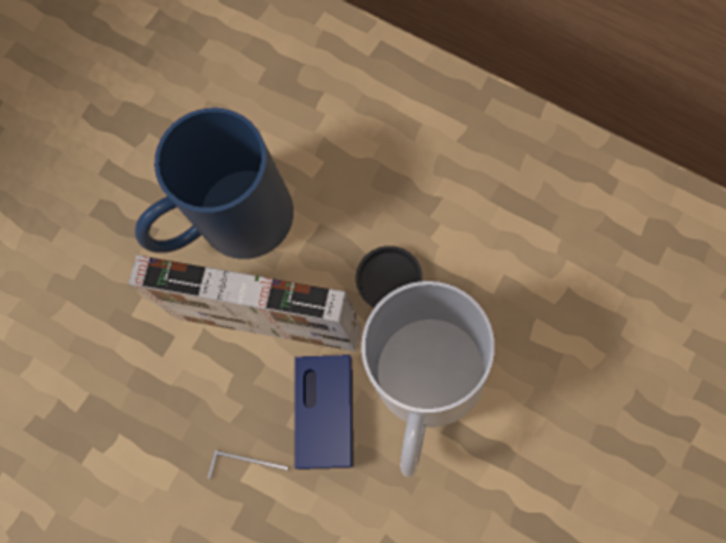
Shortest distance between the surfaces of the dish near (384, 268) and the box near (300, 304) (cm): 1.5
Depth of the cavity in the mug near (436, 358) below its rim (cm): 10.4
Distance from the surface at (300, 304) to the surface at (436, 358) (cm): 13.6
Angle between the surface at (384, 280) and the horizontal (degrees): 0
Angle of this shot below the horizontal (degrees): 74
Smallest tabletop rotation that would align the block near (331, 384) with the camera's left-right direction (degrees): 89
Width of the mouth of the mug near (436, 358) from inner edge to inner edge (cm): 7.9
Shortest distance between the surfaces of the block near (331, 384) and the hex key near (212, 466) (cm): 0.7
